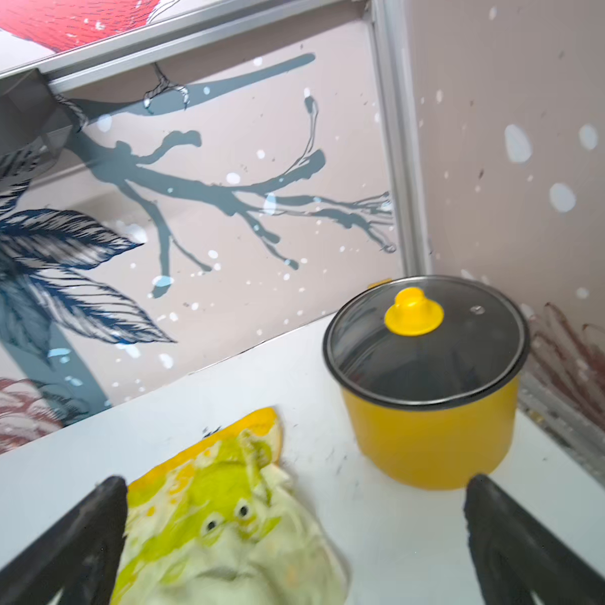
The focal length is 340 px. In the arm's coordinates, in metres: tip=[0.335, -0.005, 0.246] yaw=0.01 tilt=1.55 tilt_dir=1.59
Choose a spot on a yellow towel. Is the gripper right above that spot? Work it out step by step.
Yellow towel: pixel (226, 540)
Going straight down, the gripper lands: below the image
Gap right in the image ≈ -0.136 m
Gap up in the image ≈ 0.123 m
Image right, in the arm's axes = (cos(yaw), sin(yaw)) = (cos(0.01), sin(0.01)) = (1.000, 0.010)
Image up, in the arm's axes = (-sin(yaw), cos(yaw)) = (-0.010, 1.000)
Move = gap right × image right + gap up × image up = -0.136 × (1.000, 0.010) + 0.123 × (-0.010, 1.000) = (-0.137, 0.122) m
New position = tip + move = (0.335, -0.005) + (-0.137, 0.122) = (0.198, 0.117) m
Distance to move = √((-0.137)² + 0.122²) = 0.183 m
Lined up (within 0.02 m)? 0.183 ≥ 0.02, so no
